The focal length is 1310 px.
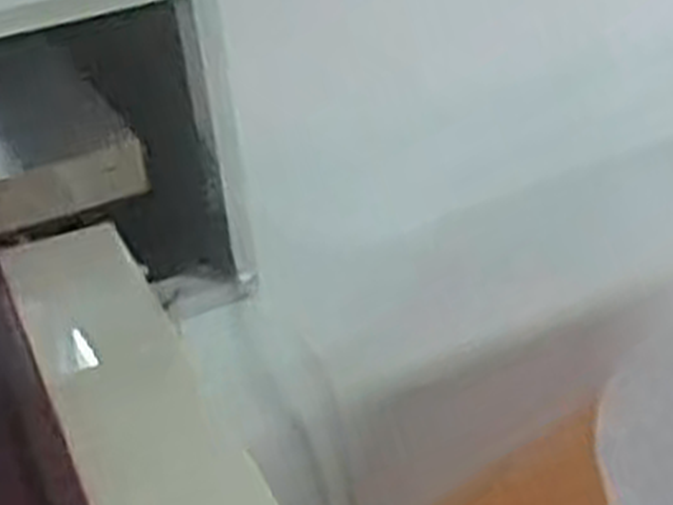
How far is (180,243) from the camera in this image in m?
1.37

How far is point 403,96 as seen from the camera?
1.36 metres

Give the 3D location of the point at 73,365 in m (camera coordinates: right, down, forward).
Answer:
(-0.287, 0.123, 1.420)

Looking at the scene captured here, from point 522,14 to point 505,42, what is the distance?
34 millimetres

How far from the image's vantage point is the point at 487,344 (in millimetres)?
1634

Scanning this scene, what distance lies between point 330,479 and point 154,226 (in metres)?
0.43

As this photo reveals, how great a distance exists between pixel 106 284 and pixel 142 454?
0.23m

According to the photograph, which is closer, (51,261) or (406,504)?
(51,261)

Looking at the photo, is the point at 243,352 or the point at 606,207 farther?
the point at 606,207

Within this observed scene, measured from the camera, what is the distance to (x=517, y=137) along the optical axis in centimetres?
151.0

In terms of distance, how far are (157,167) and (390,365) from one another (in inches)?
16.61

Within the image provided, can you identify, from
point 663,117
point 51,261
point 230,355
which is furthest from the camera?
point 663,117

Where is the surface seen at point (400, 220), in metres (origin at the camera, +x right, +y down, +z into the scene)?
(0.070, -0.035, 1.462)

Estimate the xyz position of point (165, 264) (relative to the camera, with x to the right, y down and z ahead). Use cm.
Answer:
(-18.0, 1.3, 138.1)

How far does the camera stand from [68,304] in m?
1.36

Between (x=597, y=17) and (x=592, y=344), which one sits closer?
(x=597, y=17)

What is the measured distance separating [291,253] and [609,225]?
0.48 metres

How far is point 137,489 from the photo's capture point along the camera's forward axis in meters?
1.50

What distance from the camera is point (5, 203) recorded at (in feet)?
4.20

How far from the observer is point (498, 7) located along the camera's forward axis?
138.9cm

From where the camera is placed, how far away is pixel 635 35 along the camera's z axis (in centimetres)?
154.8

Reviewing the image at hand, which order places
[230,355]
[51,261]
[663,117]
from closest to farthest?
[51,261] → [230,355] → [663,117]

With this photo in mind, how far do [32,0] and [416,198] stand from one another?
0.49 m
